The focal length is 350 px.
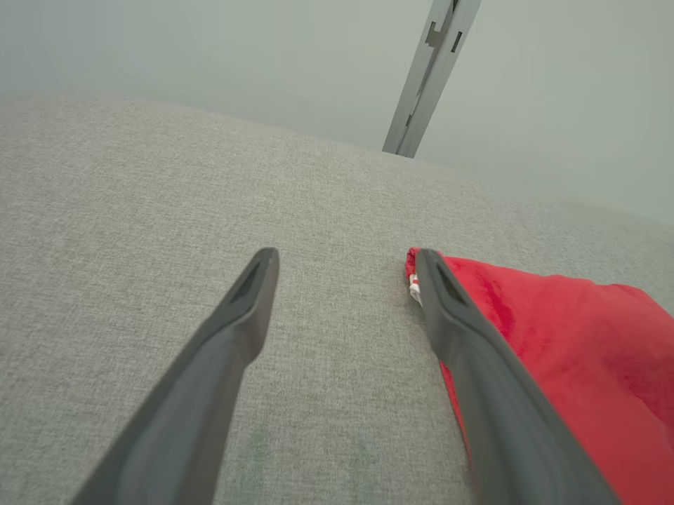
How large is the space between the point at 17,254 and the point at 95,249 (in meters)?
0.040

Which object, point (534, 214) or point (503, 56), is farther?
point (503, 56)

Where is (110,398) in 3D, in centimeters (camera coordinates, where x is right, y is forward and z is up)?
(-10.4, 15.6, -6.7)

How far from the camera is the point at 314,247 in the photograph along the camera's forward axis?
0.837 ft

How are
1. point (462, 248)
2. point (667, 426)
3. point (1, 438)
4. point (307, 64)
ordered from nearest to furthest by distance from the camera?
point (1, 438) → point (667, 426) → point (462, 248) → point (307, 64)

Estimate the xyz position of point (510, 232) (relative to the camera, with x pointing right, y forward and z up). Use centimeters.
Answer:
(17.3, 33.9, 2.0)

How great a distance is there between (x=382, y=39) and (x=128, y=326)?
0.613m

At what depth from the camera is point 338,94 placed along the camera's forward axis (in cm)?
64.8

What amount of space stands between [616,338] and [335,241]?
19.1cm

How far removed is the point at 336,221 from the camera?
0.284 metres

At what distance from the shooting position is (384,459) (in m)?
0.168

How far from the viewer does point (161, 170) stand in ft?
0.923

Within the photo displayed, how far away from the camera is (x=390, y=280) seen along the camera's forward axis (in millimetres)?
250

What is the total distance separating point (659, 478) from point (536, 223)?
10.48 inches

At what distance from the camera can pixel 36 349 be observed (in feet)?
0.529

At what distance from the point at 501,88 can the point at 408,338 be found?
64.5cm

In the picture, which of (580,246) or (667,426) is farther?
(580,246)

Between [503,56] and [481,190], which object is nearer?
[481,190]

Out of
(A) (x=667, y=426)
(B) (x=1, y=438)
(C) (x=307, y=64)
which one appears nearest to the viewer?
(B) (x=1, y=438)

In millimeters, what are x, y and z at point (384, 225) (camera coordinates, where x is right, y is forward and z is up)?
(41, 296, 24)

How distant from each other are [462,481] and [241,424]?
0.112 meters

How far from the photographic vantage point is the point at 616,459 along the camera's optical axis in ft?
0.529

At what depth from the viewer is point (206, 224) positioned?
9.70 inches
